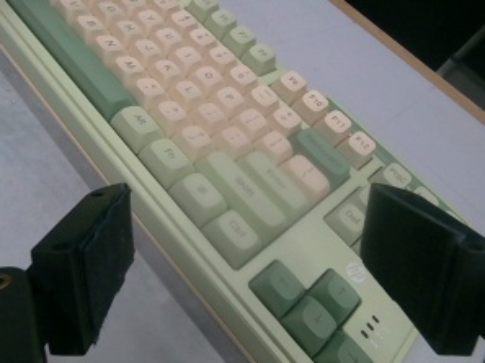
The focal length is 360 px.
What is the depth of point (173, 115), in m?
0.18
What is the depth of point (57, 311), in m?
0.07
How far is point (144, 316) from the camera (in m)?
0.15
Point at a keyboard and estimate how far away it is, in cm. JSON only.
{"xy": [247, 161], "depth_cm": 17.6}
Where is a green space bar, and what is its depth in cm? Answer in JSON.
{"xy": [108, 95], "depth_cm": 17.3}
